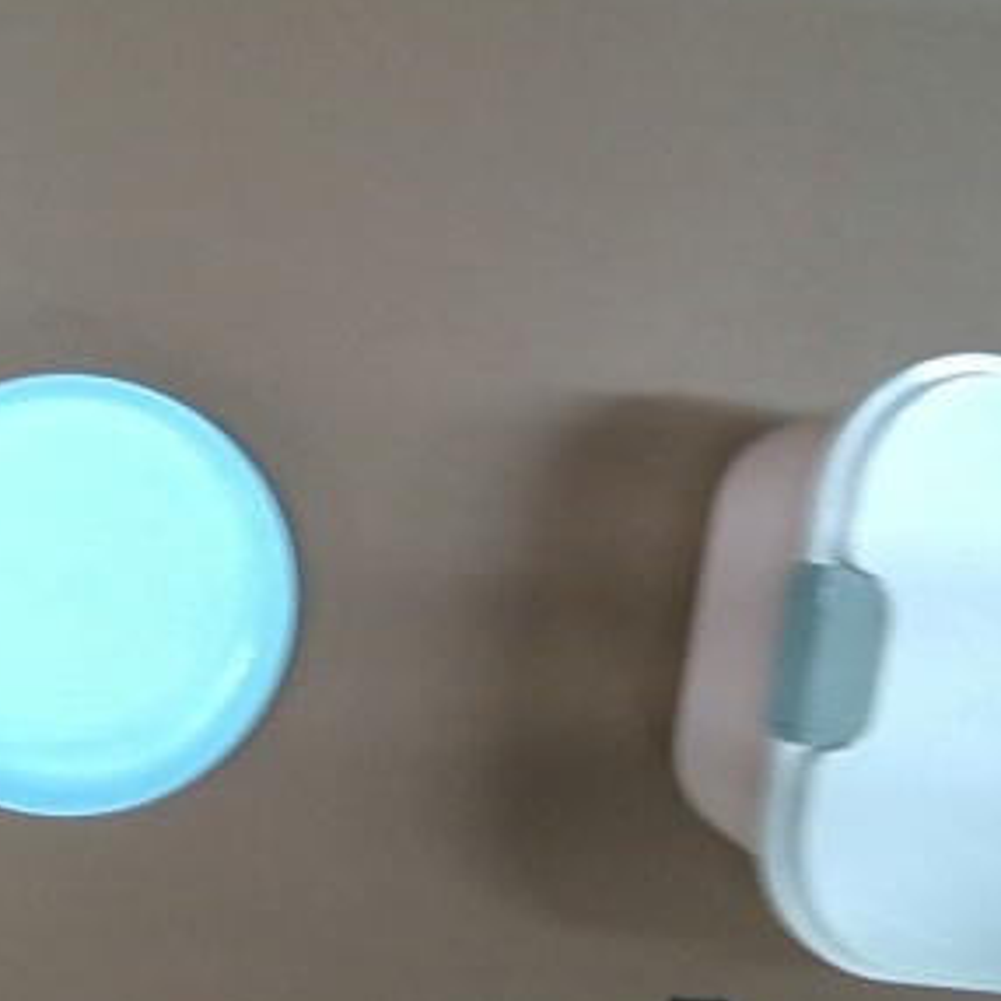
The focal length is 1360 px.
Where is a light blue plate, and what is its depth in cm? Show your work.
Location: (68, 561)
Endpoints: (66, 376), (66, 813)
Apparent size = 813 - 376 = 437 px
Real size ≈ 18.5 cm
Depth = focal length * real size / apparent size = 1360 * 18.5 / 437 = 57.6 cm
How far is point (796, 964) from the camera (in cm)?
67.0
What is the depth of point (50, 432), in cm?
57.1
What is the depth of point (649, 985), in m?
0.656
